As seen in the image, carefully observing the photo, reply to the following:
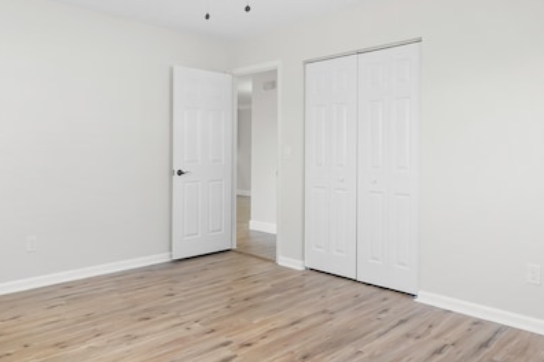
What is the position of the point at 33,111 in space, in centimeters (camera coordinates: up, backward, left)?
(64, -375, 218)

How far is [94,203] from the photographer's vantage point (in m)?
4.19

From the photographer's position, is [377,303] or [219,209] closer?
[377,303]

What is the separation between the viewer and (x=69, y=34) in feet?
12.8

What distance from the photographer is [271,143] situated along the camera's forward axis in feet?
22.6

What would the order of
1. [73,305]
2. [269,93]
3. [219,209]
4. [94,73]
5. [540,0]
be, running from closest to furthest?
[540,0]
[73,305]
[94,73]
[219,209]
[269,93]

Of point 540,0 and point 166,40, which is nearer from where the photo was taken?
point 540,0

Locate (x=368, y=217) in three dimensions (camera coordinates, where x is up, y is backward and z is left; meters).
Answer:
(-0.33, -3.98, -0.91)

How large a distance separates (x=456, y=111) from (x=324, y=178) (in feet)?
4.81

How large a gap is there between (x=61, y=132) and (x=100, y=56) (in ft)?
2.85

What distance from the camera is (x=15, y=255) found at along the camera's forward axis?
12.2 feet

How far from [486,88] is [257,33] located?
8.74ft

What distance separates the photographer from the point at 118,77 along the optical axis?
4.29 m

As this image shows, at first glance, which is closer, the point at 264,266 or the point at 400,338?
the point at 400,338

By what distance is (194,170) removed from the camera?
486 centimetres

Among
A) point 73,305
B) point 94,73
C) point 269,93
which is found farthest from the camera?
point 269,93

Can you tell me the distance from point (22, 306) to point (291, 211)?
262 cm

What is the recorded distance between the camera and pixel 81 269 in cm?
414

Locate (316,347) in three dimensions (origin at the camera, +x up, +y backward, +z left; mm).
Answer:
(-1053, -2748, -283)

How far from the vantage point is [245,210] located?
8.72 m

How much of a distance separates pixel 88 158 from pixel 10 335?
1.79 metres

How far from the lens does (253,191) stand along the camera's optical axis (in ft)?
23.0

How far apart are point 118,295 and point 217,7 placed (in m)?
2.79
